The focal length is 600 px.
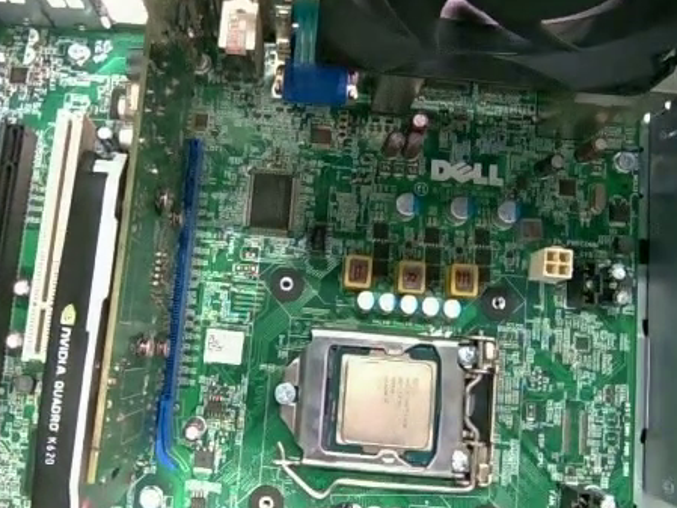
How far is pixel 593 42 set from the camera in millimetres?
164

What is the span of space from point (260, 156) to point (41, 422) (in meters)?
0.121

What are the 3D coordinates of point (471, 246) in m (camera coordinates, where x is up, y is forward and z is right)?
(0.003, 0.218, 0.047)

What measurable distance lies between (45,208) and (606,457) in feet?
0.682

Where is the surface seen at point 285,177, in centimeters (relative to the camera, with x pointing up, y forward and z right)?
(2.7, 21.5, -1.9)

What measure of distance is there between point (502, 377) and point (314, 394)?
6.6cm

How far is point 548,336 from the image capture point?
215 mm

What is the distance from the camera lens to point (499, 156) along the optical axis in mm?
224

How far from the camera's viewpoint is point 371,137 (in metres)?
0.221

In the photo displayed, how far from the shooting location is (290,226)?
0.212 meters

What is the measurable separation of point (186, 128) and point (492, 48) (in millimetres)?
96

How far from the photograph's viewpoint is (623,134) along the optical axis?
230mm

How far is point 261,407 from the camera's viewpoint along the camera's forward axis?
0.202 m

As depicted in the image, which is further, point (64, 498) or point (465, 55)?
point (465, 55)

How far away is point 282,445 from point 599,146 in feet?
0.496

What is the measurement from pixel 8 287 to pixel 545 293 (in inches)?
7.38

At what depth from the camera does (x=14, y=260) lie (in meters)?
0.197

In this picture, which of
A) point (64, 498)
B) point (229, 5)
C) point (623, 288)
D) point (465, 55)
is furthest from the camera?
point (623, 288)

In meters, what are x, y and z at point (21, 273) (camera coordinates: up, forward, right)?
(-0.007, 0.199, -0.111)

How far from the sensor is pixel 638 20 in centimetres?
15.6

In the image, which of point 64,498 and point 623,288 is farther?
point 623,288

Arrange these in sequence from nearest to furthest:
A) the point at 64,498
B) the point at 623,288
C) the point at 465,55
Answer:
the point at 64,498
the point at 465,55
the point at 623,288

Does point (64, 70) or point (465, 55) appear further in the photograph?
point (64, 70)
